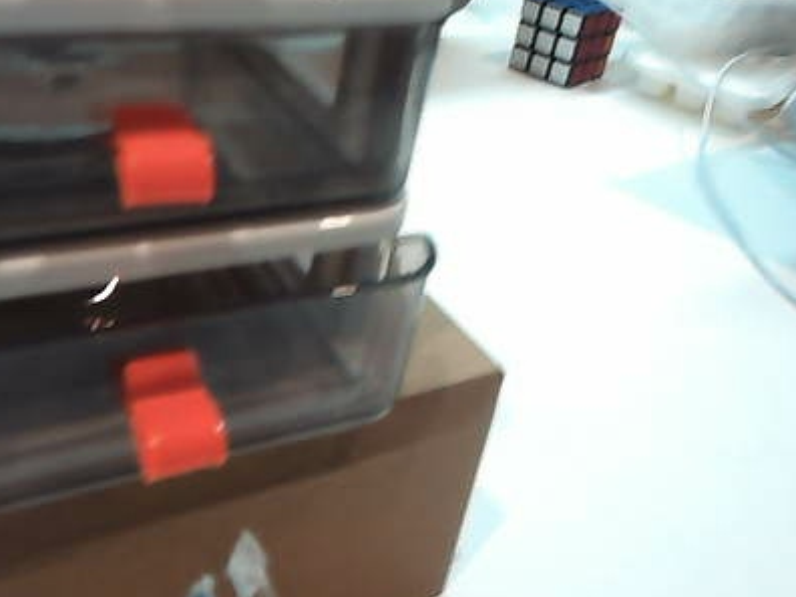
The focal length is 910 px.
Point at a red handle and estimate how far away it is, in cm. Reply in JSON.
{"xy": [177, 421], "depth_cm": 18.3}
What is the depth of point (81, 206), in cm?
18.0
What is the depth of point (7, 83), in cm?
16.4
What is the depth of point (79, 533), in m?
0.212
